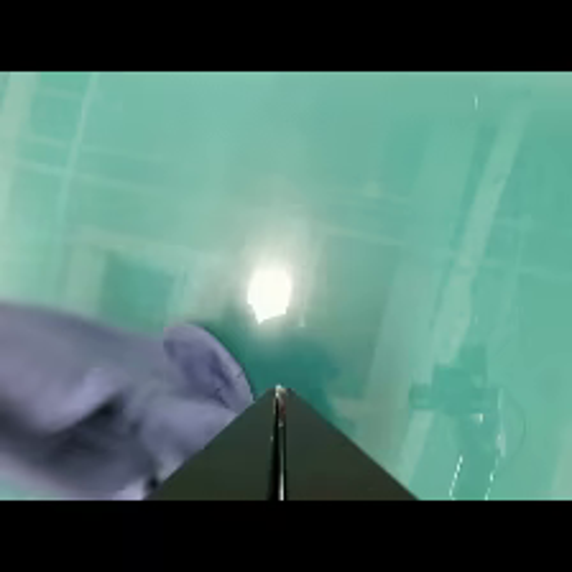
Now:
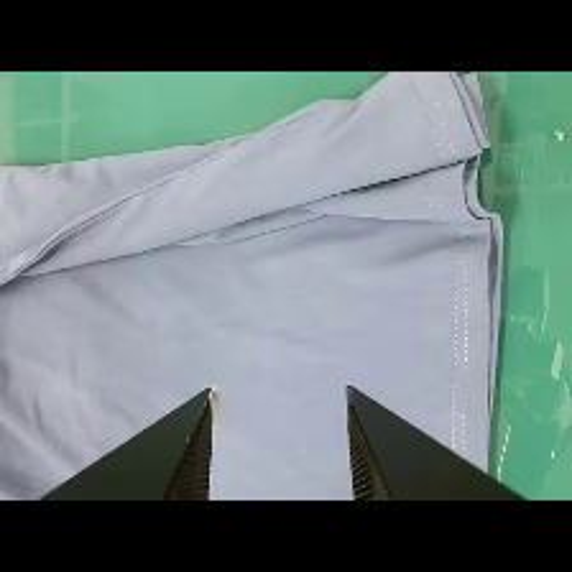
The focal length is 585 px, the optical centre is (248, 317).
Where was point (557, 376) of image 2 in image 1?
out of view
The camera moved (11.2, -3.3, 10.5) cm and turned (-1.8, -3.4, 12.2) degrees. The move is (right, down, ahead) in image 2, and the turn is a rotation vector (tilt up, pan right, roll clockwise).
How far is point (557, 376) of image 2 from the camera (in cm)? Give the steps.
Match in image 1: out of view, so can't triangulate
Depth by eye ≈ 33.6 cm
